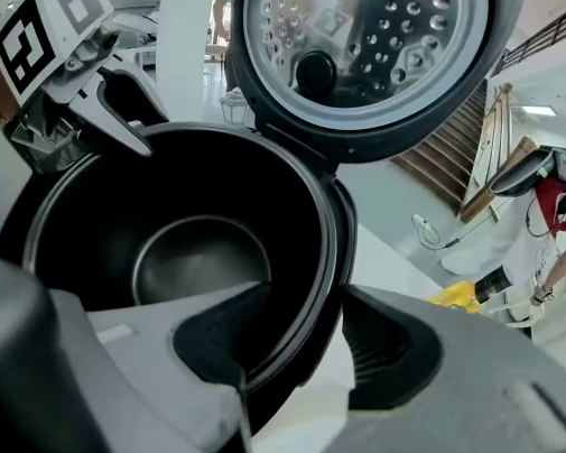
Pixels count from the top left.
Compute the depth of the surface at x=308, y=154 in camera coordinates. Spell it out.
seven inches
Which of the surface at x=337, y=85 or the surface at x=396, y=63 is the shorter distance from the camera?
the surface at x=396, y=63
Which one is more in the foreground, the surface at x=445, y=178 or the surface at x=172, y=110?
the surface at x=172, y=110
